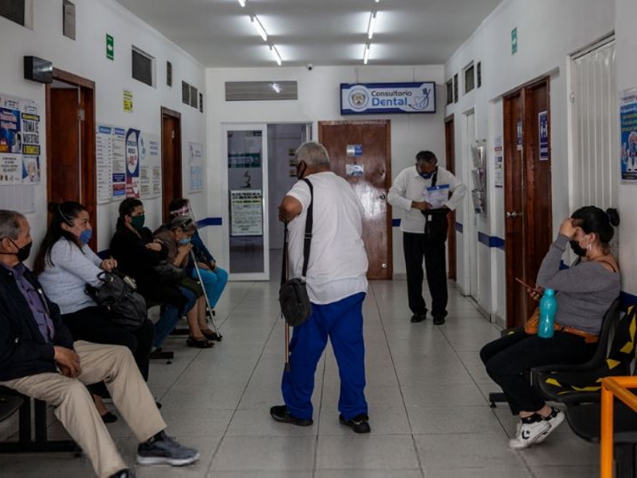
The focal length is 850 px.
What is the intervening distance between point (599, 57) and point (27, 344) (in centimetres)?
357

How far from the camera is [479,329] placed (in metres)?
8.04

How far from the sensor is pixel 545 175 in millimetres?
6445

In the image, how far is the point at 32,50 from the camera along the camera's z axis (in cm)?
554

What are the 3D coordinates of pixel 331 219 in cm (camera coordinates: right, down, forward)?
(7, -11, 473)

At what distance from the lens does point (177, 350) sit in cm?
723

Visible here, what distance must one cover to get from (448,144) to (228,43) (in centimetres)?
357

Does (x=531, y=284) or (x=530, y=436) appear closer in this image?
(x=530, y=436)

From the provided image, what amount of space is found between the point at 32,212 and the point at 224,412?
1790 millimetres

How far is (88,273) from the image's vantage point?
16.7ft

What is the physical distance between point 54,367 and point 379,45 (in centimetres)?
689

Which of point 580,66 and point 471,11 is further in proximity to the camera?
point 471,11

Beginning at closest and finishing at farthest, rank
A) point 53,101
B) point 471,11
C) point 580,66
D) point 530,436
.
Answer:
point 530,436 < point 580,66 < point 53,101 < point 471,11

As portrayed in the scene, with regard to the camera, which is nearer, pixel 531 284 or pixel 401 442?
pixel 401 442

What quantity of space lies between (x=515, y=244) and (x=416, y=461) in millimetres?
3565

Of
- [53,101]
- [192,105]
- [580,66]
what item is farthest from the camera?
[192,105]

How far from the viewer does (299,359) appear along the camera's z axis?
15.9 ft

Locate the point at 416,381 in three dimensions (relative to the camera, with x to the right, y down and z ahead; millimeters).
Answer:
(698, 1014, 6031)

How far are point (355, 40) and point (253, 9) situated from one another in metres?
2.13

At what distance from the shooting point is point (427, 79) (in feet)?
39.2

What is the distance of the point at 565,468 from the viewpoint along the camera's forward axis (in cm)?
415

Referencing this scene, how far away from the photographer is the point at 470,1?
7.58m

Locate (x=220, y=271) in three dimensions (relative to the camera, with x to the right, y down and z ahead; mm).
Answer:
(-931, 308, 8082)
